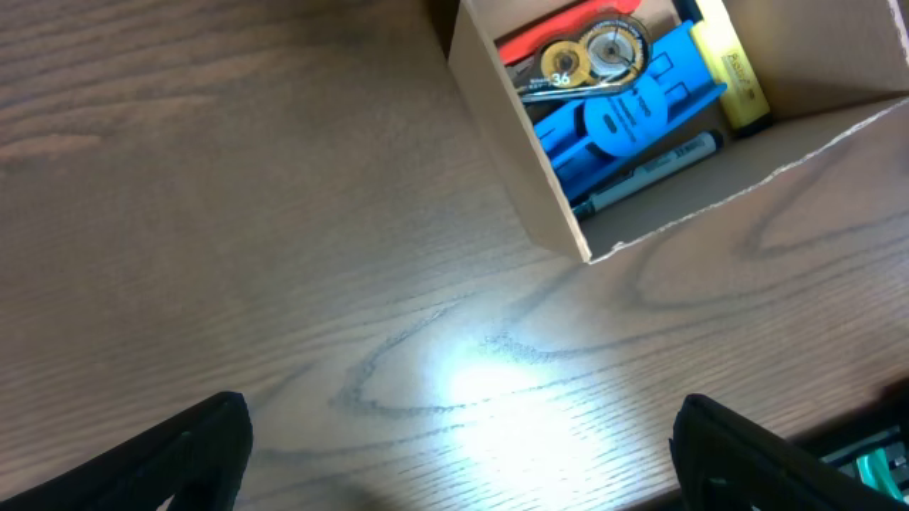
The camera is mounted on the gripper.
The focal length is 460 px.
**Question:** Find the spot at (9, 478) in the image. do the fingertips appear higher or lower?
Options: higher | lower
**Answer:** higher

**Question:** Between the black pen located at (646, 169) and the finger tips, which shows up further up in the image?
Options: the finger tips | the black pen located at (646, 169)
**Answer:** the black pen located at (646, 169)

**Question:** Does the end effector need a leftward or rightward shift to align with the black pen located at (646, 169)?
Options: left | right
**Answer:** right

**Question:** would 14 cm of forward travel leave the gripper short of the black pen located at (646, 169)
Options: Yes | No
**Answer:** Yes

